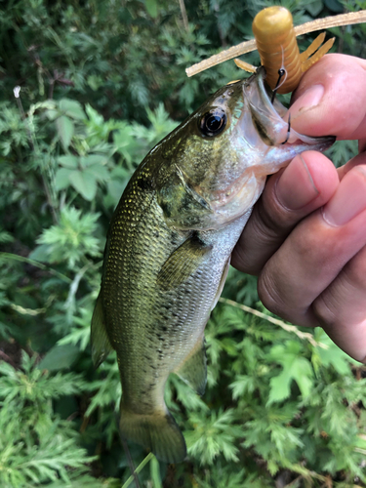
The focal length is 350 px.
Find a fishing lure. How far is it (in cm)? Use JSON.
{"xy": [283, 49], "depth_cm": 8.9}
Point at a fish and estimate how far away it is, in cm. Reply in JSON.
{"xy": [184, 250], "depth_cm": 12.6}
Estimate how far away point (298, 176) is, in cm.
10.7
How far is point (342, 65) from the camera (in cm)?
10.6
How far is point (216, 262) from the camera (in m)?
0.127
